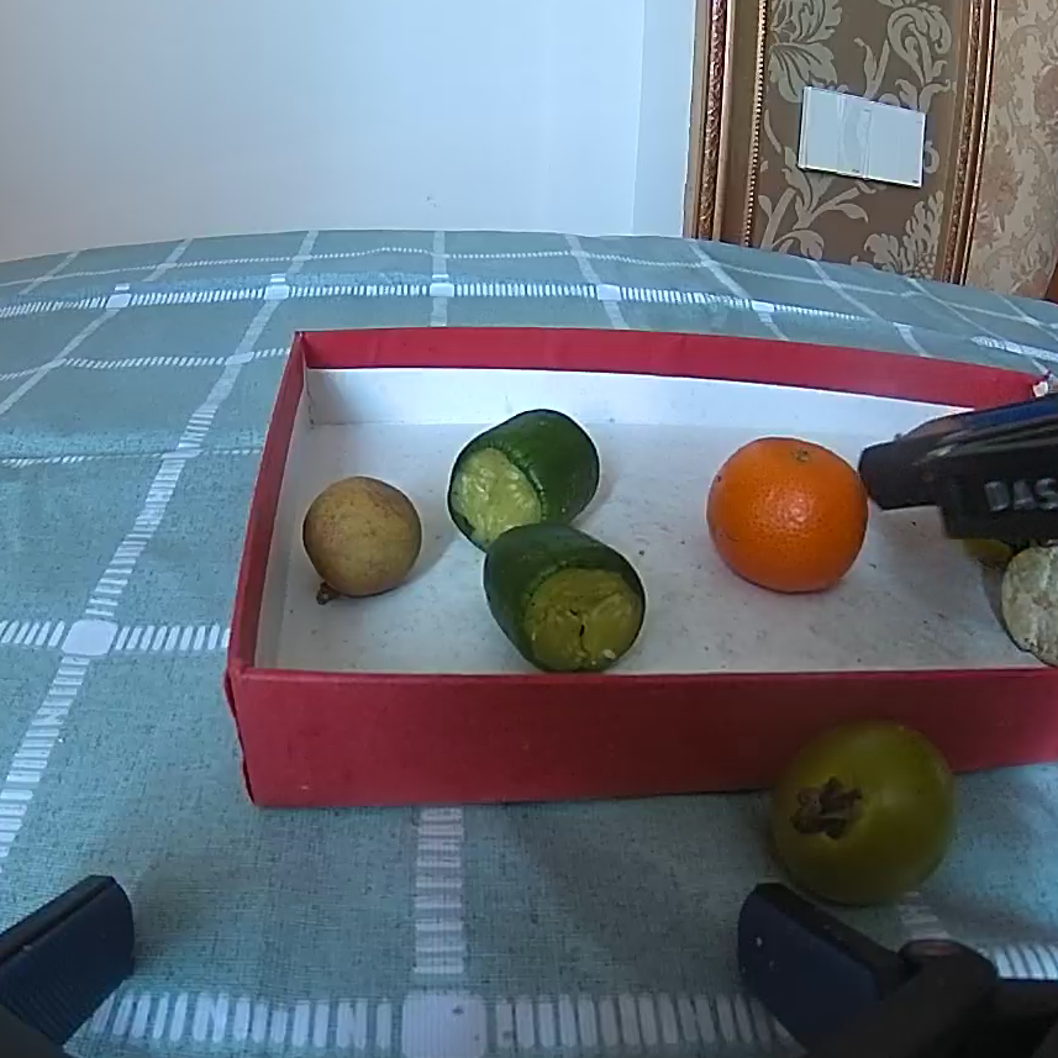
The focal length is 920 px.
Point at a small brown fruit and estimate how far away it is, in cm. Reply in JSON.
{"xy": [361, 537], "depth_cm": 20.9}
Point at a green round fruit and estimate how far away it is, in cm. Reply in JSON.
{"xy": [864, 811], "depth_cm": 13.9}
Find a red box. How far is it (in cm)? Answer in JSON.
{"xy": [710, 722], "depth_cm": 15.7}
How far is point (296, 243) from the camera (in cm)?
56.2
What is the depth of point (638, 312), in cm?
44.6
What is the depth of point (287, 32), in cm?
66.1
